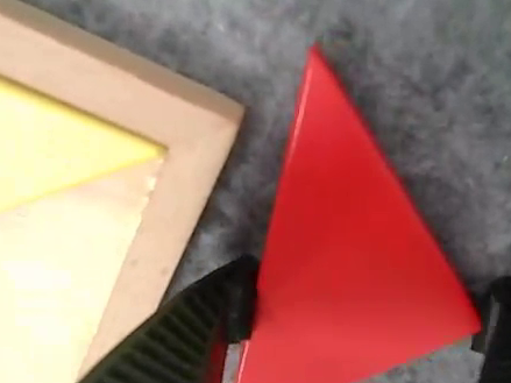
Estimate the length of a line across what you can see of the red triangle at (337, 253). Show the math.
Physical span ≈ 4.0 cm
Opposite edges: (266, 238), (459, 281)
Span in the image = √((459 - 266)² + (281 - 238)²) = 198 px
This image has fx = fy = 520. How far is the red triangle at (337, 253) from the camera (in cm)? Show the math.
Distance from the camera = focal length × physical span / span in the image = 520 × 4.0 / 198 = 10.5 cm
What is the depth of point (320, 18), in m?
0.089
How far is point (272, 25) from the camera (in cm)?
8.9
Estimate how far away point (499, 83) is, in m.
0.093
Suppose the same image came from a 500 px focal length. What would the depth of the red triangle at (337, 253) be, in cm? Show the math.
Distance from the camera = focal length × physical span / span in the image = 500 × 4.0 / 198 = 10.1 cm
